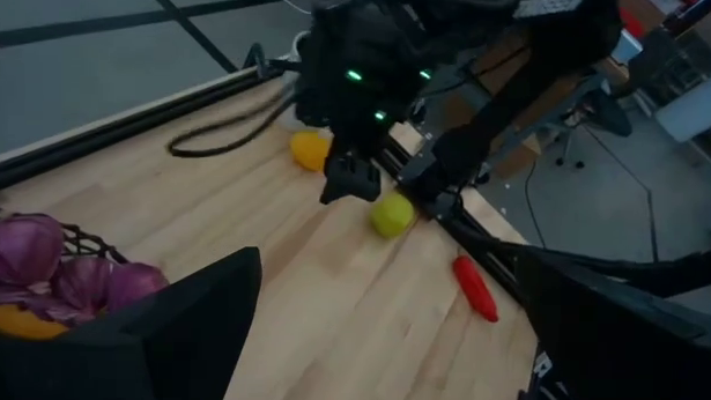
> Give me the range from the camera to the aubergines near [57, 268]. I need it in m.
0.277
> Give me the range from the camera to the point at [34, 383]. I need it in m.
0.040
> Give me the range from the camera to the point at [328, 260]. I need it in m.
0.572
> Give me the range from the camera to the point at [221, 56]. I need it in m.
1.891
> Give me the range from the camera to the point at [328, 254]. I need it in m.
0.577
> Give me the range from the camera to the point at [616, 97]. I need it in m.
3.390
